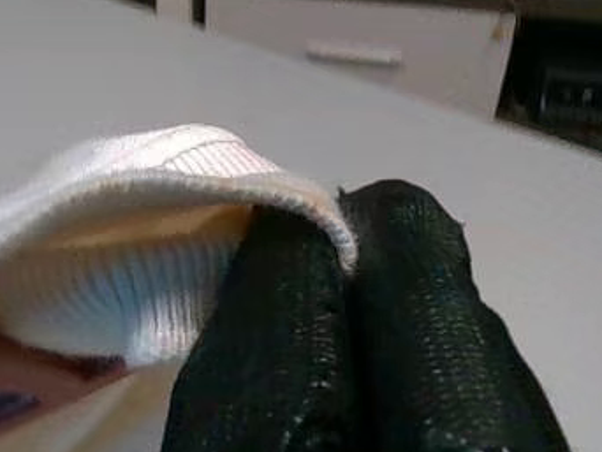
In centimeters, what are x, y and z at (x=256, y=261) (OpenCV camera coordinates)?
(-0.5, 0.3, 7.2)

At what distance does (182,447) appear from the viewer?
0.062m

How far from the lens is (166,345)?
0.089 meters

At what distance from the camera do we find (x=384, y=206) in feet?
0.267

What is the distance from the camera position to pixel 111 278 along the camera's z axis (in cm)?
8.5

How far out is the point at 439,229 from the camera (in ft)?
0.255

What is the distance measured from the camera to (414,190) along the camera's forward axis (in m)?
0.084

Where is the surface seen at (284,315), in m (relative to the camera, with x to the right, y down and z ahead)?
(-0.002, 0.008, 0.064)

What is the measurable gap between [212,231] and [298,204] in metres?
0.012

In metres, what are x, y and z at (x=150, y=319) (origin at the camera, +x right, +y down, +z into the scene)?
(-0.019, 0.011, 0.088)

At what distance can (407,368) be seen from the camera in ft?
0.207

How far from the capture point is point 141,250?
3.28 inches

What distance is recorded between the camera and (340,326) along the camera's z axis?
66mm
